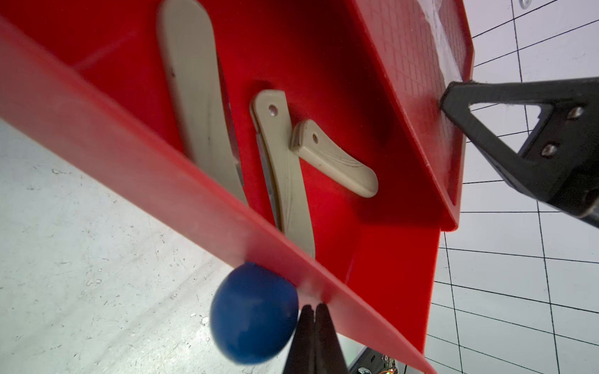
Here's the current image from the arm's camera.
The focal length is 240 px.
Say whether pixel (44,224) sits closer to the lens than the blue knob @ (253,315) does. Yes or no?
no
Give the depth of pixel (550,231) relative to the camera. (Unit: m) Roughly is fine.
0.41 meters
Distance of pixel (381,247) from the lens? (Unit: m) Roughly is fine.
0.17 meters
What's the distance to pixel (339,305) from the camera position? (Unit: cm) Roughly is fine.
9 centimeters
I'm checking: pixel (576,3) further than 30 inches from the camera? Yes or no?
no
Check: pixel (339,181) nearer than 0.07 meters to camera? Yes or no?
no
